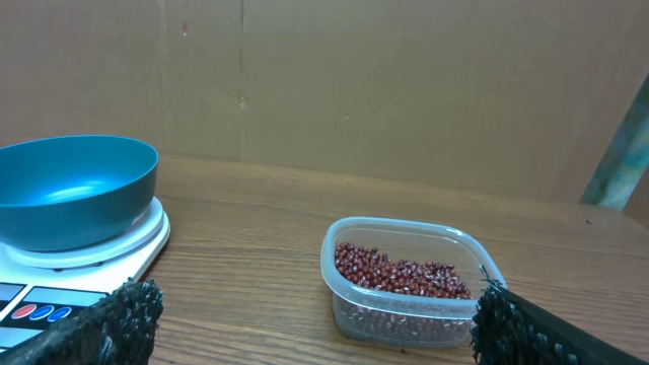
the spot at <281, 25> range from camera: 533 mm.
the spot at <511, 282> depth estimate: 393 mm.
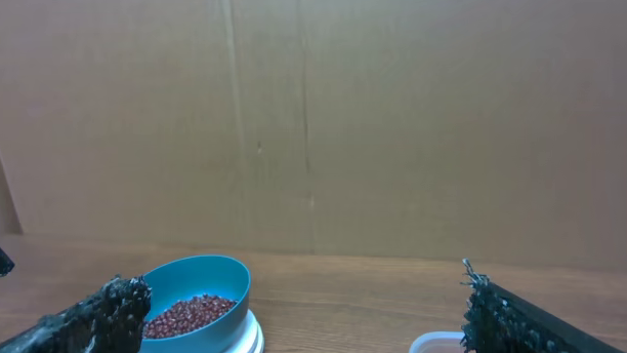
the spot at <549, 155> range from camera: 538 mm.
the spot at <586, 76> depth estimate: 496 mm.
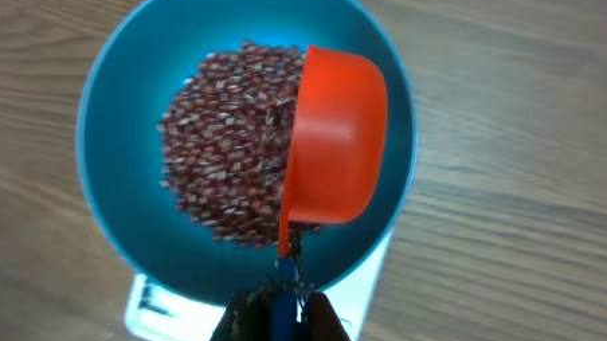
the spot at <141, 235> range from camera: 230 mm.
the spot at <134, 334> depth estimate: 317 mm.
